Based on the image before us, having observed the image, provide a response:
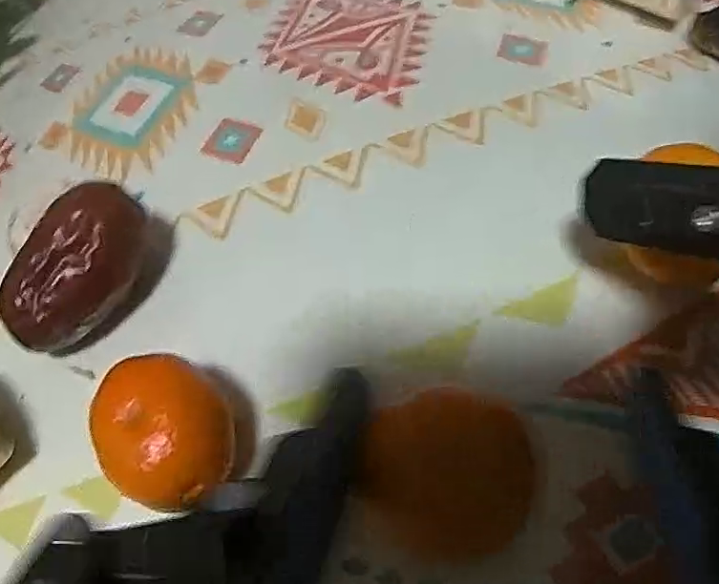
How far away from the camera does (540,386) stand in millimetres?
133

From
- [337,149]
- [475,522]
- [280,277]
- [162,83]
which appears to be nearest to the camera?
[475,522]

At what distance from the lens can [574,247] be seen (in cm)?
15.3

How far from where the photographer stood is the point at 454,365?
0.456 ft

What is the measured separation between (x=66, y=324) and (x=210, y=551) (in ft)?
0.287

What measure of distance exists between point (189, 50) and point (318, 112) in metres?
0.079

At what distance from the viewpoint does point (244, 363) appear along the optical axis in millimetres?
146

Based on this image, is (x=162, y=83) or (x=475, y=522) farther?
(x=162, y=83)

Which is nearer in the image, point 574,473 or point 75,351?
point 574,473

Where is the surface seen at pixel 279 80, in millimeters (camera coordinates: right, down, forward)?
(-32, -77, 209)

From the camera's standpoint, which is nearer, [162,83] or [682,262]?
[682,262]

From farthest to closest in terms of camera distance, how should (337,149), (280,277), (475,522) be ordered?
(337,149) → (280,277) → (475,522)

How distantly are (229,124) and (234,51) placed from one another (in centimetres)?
4.7

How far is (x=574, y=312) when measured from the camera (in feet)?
0.466

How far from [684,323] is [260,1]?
0.224 meters

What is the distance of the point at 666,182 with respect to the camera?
9.9 cm

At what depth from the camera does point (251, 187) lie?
0.180 m

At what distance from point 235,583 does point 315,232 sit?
0.108 meters

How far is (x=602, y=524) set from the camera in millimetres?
113

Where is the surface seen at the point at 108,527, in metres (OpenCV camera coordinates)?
(-0.064, 0.057, 0.126)

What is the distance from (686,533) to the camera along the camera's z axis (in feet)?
0.252

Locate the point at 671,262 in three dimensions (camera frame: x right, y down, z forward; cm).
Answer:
(7.4, -0.6, 12.5)

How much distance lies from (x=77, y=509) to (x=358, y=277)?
0.320 feet
